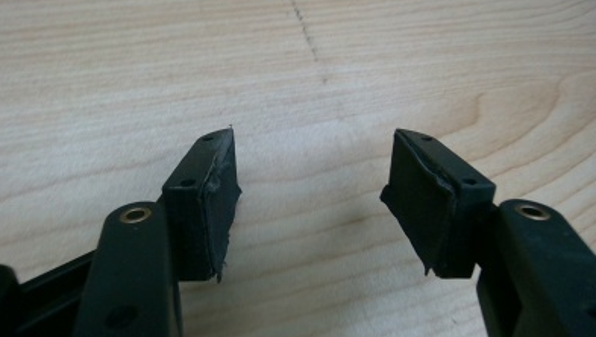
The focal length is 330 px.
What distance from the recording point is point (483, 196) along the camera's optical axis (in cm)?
7.2

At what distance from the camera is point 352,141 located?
12.6cm

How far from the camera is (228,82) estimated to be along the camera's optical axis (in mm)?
124

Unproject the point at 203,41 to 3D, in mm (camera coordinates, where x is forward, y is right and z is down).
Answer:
(129, -37, -50)

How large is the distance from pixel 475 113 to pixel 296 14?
0.298 ft

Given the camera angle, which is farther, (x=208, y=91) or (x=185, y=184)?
(x=208, y=91)

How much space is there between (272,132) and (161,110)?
40mm

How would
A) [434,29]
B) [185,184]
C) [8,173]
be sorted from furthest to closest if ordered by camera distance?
[434,29] → [8,173] → [185,184]

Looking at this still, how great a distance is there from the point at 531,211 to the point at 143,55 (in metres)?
0.129

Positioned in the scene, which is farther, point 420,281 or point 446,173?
point 420,281

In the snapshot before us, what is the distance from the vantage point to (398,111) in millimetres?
137

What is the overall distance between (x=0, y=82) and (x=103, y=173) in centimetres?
4.7

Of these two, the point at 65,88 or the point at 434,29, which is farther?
the point at 434,29

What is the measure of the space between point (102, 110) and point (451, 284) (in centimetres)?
13.3

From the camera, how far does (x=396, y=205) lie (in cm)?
10.3

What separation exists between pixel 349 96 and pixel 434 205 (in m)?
0.068

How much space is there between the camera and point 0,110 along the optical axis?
10.2cm

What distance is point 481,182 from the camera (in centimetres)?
7.2

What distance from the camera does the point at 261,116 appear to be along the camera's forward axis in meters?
0.122

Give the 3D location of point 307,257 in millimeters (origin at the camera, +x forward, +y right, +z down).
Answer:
(106, 3, 29)

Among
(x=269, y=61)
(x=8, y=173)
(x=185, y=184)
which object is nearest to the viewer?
(x=185, y=184)

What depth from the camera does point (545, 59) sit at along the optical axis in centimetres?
17.2

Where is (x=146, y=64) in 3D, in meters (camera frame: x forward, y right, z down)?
(0.119, -0.056, -0.038)
